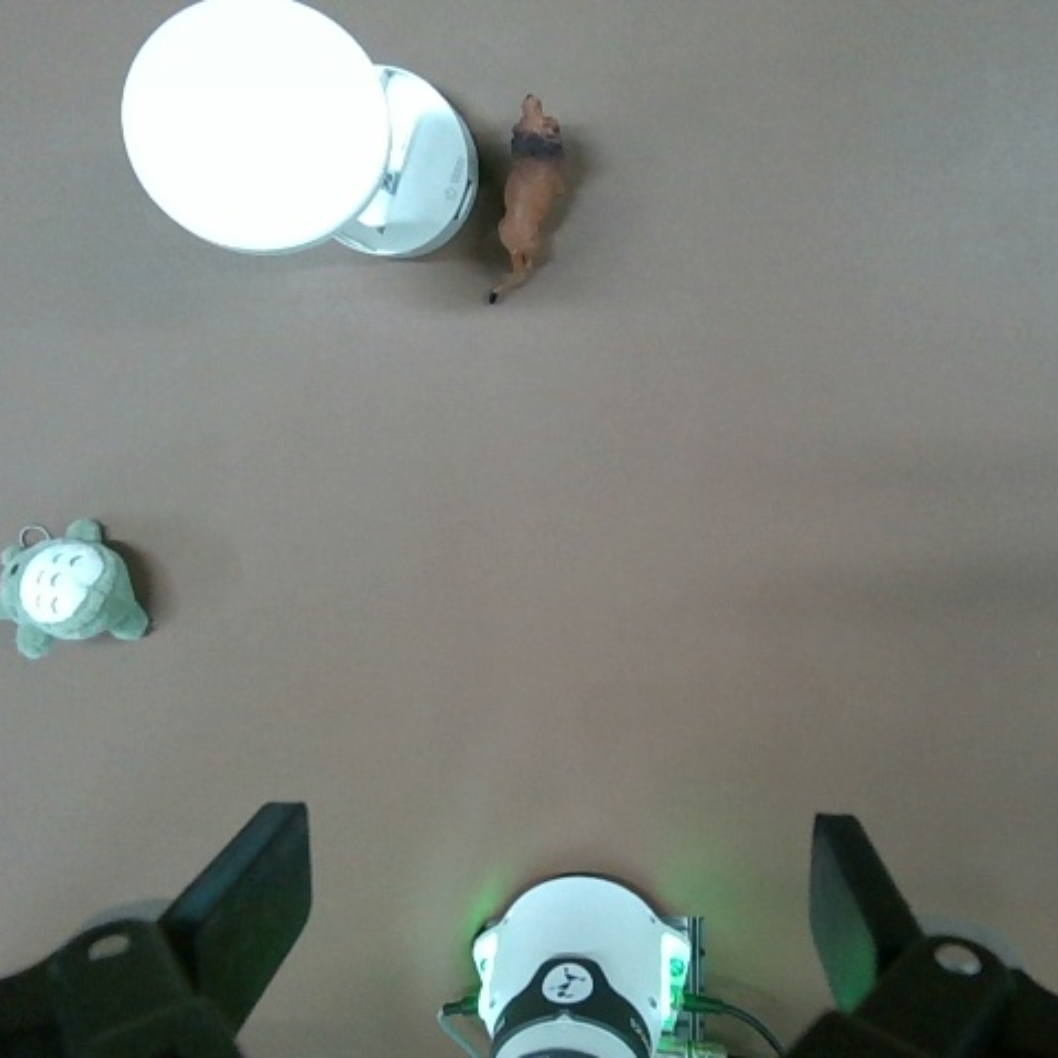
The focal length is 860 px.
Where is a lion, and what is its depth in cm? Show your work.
Location: (532, 199)
Endpoints: (520, 287), (546, 110)
Span in pixels = sqrt((546 - 520)^2 + (287 - 110)^2) = 179 px
Physical span ≈ 11.8 cm
Distance from the camera = focal length * physical span / span in pixels = 860 * 11.8 / 179 = 56.7 cm
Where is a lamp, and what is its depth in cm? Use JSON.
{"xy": [258, 122], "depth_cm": 37.9}
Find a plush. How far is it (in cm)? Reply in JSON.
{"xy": [65, 591], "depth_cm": 61.5}
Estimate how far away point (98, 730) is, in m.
0.712
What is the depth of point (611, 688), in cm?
68.6
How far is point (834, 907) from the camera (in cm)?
13.5
